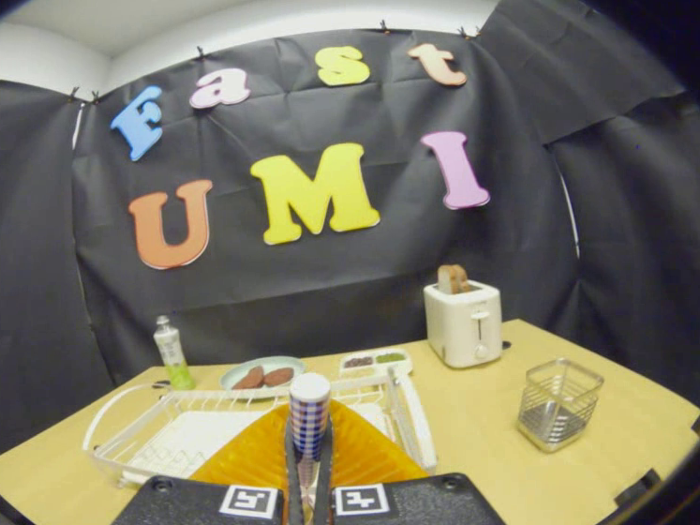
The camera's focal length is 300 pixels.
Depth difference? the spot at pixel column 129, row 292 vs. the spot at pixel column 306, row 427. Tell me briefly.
About 717 mm further away.
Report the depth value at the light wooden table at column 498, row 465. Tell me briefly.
234 mm, roughly.
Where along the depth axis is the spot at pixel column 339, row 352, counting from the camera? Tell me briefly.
The spot at pixel column 339, row 352 sits about 869 mm away.
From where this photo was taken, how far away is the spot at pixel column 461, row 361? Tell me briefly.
Roughly 551 mm.
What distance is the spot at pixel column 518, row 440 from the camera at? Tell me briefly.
Its depth is about 273 mm.
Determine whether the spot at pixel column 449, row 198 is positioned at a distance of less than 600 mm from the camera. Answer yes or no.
No
